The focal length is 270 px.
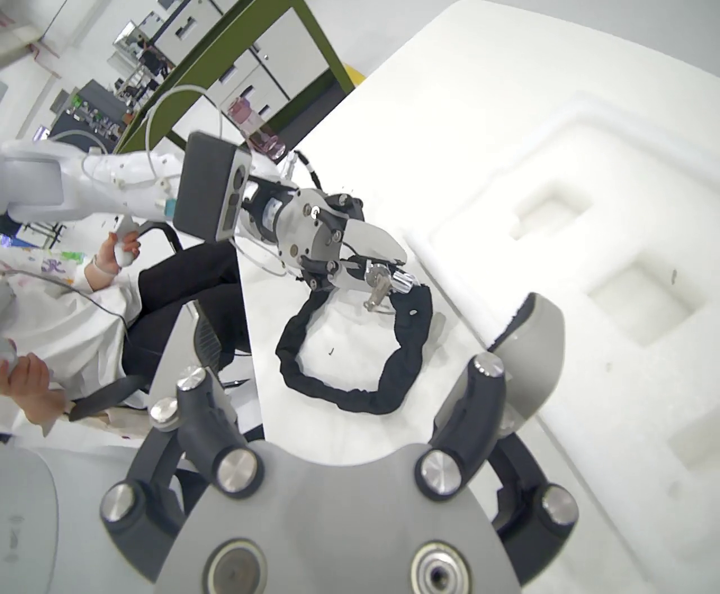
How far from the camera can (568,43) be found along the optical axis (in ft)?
0.932

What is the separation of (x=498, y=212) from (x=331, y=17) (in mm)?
3031

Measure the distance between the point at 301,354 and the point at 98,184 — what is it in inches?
13.56

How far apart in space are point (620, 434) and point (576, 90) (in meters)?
0.333

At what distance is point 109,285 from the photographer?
28.55 inches

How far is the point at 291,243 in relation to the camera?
254mm

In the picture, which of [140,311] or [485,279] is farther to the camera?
[140,311]

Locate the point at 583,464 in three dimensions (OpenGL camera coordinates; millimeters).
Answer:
(140, -106, -147)

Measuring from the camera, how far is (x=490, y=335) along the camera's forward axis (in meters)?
0.196

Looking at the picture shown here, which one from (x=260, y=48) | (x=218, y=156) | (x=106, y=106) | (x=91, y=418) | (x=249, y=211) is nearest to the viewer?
(x=218, y=156)

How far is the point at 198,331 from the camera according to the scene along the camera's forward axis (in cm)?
9.8

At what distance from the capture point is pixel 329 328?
338 mm

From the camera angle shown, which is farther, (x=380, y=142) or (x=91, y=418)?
(x=91, y=418)

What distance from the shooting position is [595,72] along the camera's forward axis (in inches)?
10.04

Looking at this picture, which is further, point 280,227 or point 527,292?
point 280,227

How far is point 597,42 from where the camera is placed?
0.264 metres

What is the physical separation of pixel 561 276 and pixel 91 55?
6.204m

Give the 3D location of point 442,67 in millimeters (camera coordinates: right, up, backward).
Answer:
(139, 329, -382)

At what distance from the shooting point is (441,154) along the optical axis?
1.087 feet

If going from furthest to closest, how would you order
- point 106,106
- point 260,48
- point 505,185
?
point 106,106
point 260,48
point 505,185

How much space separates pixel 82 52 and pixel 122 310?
559.8 centimetres

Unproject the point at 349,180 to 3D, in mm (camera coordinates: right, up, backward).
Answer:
(-2, 165, -412)

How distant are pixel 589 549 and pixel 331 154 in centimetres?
54.4
